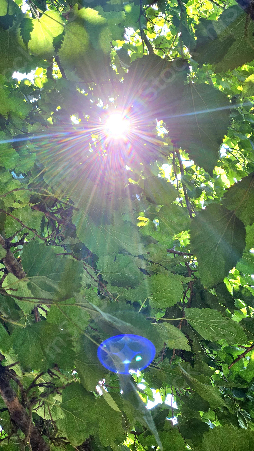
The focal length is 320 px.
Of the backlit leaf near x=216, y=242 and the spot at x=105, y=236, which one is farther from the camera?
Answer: spot at x=105, y=236
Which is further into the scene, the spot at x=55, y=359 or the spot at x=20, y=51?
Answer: spot at x=20, y=51
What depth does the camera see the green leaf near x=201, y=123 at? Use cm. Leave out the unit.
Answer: 45.2
